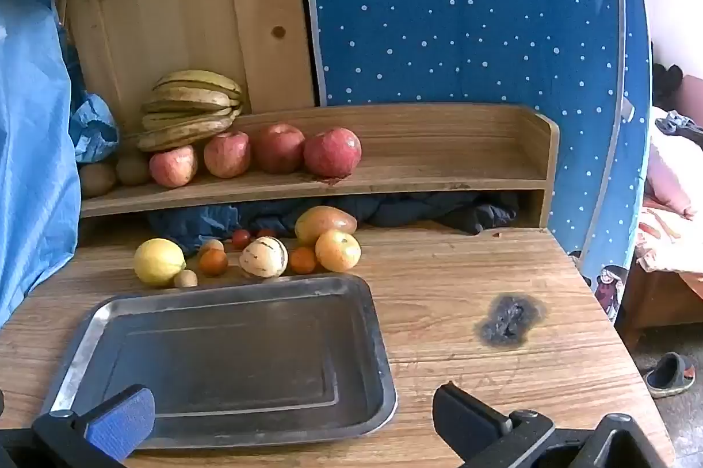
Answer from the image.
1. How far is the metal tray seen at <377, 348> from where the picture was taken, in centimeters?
35.3 cm.
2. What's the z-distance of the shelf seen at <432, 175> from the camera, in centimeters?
49.1 cm.
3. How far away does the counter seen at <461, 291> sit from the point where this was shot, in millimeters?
418 mm.
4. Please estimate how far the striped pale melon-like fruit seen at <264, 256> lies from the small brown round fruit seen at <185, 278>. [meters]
0.094 m.
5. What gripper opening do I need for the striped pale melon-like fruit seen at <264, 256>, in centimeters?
5.1 cm.
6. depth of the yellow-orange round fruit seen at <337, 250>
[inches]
17.7 in.
